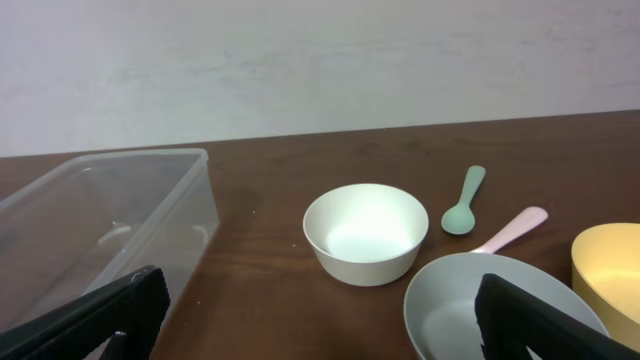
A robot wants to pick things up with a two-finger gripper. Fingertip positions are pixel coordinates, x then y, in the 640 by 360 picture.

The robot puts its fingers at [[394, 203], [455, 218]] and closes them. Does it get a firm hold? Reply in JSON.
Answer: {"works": false, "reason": "finger_hits_object"}

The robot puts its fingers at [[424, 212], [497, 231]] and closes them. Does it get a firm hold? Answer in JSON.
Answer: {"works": true}

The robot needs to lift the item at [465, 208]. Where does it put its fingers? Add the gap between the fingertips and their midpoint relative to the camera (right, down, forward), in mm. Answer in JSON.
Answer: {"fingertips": [[437, 210], [487, 223]], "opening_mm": 53, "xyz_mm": [161, 43, 360]}

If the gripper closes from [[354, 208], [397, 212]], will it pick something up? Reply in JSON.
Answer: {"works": false, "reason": "too_narrow"}

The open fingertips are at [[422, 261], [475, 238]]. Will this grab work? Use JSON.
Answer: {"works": false, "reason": "finger_hits_object"}

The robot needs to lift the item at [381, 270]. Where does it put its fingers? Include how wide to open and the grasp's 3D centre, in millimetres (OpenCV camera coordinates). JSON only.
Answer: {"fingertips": [[383, 233], [433, 215]], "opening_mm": 61, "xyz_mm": [96, 47, 339]}

